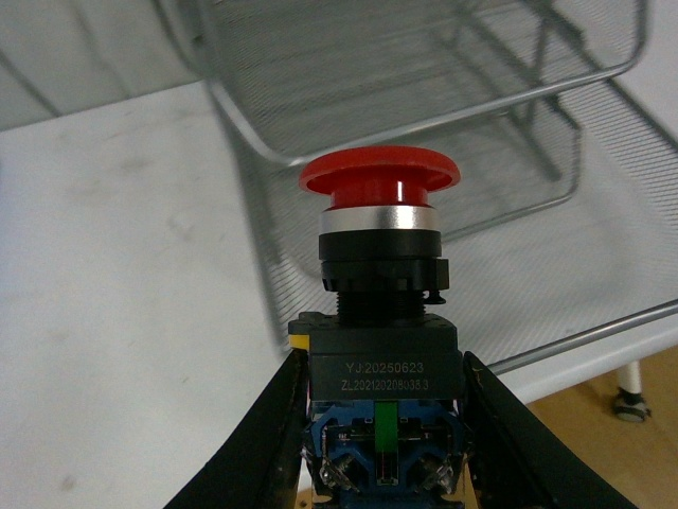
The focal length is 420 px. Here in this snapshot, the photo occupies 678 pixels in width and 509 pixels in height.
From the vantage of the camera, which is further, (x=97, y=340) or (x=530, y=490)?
(x=97, y=340)

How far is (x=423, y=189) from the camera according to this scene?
0.295 ft

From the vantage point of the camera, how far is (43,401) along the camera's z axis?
0.315 m

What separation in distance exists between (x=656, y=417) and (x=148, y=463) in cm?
106.1

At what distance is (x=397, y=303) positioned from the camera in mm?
87

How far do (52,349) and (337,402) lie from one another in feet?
1.133

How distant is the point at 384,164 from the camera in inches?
3.19

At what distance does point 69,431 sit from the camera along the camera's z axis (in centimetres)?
30.2

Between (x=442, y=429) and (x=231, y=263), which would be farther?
(x=231, y=263)

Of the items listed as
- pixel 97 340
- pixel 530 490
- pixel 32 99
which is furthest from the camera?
pixel 32 99

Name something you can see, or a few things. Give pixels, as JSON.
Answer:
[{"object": "rack", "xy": [425, 97]}]

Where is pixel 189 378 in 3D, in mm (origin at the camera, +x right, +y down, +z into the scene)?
(-113, 88, 317)

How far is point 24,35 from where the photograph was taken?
412mm

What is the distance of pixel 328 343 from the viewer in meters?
0.084

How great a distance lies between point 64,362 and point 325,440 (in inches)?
12.96

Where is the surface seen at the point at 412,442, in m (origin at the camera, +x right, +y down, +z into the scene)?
(0.015, 0.036, 0.084)

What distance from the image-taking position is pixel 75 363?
33.0 centimetres

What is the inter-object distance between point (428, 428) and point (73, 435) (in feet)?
1.028
